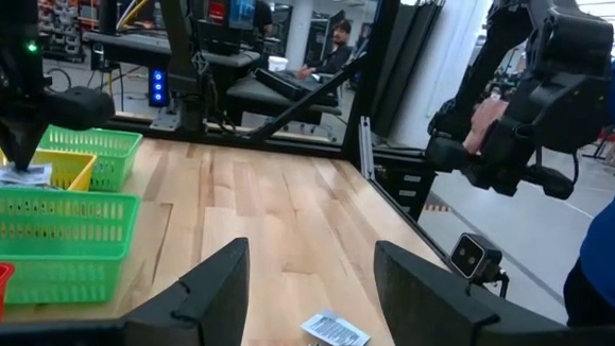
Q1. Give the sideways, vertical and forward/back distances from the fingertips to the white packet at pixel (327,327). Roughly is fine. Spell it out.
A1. Right: three centimetres, then down: seventeen centimetres, then forward: sixteen centimetres

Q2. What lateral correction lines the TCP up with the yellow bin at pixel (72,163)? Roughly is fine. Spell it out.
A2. Left: twenty-eight centimetres

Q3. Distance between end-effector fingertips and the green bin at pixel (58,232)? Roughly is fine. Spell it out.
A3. Thirty-four centimetres

